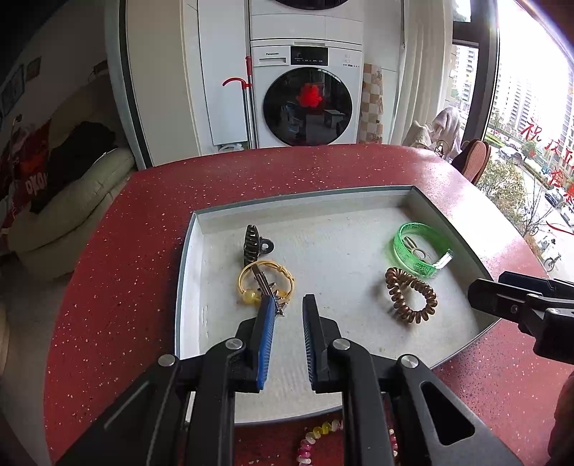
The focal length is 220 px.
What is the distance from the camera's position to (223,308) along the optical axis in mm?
186

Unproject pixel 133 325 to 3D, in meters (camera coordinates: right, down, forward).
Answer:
(-0.155, 0.080, 0.171)

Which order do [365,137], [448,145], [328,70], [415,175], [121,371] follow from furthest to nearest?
1. [365,137]
2. [328,70]
3. [448,145]
4. [415,175]
5. [121,371]

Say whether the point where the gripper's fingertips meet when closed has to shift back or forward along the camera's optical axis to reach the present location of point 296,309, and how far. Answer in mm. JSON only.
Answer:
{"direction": "forward", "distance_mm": 53}

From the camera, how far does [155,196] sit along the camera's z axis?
1.079 feet

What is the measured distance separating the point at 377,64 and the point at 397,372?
1.464 metres

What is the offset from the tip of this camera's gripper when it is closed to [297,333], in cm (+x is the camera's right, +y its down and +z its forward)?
(0.7, 3.7, 3.8)

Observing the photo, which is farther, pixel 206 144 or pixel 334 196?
pixel 206 144

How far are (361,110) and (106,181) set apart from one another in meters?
1.364

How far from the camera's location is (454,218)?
27.4 centimetres

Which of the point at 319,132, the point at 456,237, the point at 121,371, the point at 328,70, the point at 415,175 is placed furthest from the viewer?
the point at 319,132

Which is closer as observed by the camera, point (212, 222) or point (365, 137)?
point (212, 222)

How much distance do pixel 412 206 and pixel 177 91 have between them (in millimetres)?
937

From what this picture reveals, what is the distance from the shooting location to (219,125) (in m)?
1.076

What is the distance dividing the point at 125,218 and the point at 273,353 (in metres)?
0.322

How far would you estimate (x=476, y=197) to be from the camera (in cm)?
32.0

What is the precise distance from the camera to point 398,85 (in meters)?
1.020

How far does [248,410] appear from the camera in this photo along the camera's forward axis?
0.126 metres

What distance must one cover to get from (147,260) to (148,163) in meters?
0.927

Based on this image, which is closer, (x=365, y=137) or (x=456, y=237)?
(x=456, y=237)

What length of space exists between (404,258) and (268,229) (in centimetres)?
15.3

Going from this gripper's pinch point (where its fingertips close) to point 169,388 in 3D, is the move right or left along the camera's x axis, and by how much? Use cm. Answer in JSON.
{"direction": "left", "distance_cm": 3.6}

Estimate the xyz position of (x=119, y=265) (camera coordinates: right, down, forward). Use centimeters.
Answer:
(-21.9, 2.7, 22.4)

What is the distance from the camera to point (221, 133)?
111.1 cm

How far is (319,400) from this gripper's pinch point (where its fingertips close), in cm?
8.1

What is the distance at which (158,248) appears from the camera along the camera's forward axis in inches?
9.59

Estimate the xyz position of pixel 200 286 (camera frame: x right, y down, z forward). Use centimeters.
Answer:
(-8.6, 4.0, 20.1)
